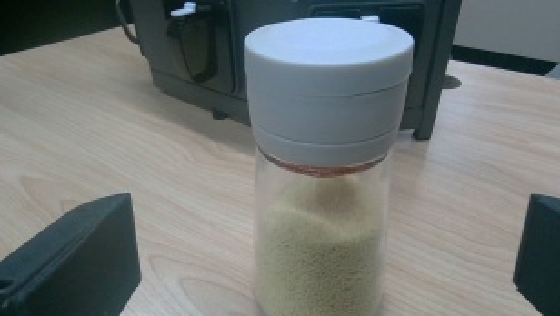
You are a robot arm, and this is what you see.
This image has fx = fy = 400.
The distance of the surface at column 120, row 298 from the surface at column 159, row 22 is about 42.7 cm.
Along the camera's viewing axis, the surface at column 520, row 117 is 44.4 cm out.
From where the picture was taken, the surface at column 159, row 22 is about 45.7 cm away.
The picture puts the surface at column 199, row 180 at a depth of 35.5 cm.
